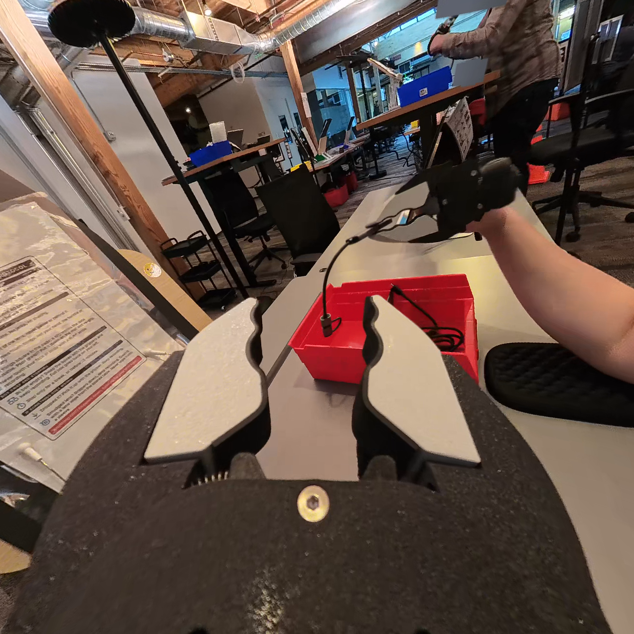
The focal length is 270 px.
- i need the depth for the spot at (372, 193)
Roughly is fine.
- 177 cm
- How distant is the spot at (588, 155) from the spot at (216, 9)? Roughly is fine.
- 626 cm
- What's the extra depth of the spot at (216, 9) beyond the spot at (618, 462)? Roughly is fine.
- 431 cm
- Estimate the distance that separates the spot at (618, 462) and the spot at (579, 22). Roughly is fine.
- 175 cm
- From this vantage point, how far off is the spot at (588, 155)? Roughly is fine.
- 163 cm
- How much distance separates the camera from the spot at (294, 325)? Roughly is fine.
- 72 cm
